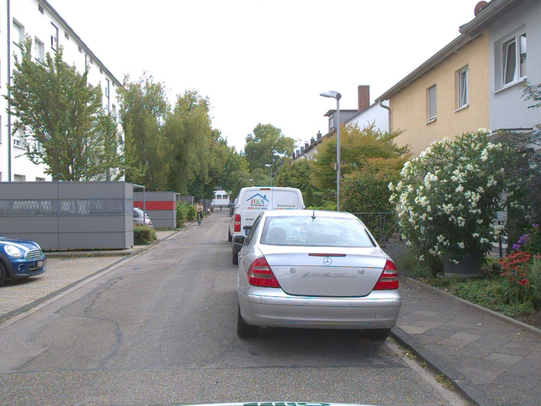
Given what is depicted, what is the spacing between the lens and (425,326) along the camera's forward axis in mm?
6621

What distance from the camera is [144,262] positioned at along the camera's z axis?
15074 millimetres

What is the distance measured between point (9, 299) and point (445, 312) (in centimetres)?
721

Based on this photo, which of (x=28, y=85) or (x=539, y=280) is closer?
(x=539, y=280)

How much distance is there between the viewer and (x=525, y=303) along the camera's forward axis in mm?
6964

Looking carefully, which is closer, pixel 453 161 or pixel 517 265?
pixel 517 265

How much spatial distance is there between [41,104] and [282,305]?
2046 cm

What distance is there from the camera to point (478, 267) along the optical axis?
31.8ft

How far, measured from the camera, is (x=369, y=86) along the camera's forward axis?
129ft

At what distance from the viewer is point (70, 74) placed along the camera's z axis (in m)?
21.3

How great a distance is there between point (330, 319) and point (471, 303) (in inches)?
128

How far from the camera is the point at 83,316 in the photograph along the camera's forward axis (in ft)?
25.2

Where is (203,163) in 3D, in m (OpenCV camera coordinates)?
(-6.45, -3.65, 52.41)

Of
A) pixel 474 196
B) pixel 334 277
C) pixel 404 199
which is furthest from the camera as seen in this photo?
pixel 404 199

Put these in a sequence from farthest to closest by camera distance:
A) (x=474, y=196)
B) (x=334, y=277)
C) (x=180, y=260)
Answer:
(x=180, y=260) → (x=474, y=196) → (x=334, y=277)

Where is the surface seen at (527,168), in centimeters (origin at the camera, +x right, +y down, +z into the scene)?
(400, -50, 857)

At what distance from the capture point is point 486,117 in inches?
607

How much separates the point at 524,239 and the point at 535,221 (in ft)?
1.30

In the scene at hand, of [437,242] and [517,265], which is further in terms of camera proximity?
[437,242]

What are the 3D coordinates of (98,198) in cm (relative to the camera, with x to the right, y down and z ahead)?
(-591, -14, 1865)

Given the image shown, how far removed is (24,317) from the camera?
773 cm

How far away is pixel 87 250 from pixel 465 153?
13744 mm

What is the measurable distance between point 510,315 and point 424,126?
14.4 meters
